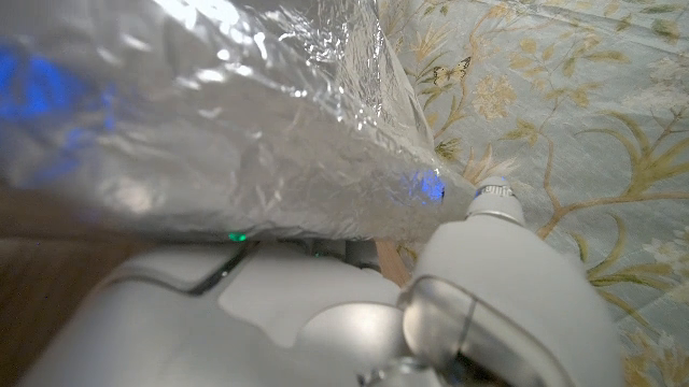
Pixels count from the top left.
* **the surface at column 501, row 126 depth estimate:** 17.6 inches
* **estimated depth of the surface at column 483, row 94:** 18.9 inches
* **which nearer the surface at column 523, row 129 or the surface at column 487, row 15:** The surface at column 523, row 129
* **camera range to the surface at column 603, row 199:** 13.4 inches
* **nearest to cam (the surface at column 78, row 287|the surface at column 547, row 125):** The surface at column 78, row 287
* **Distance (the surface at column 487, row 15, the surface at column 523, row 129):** 11.0 inches
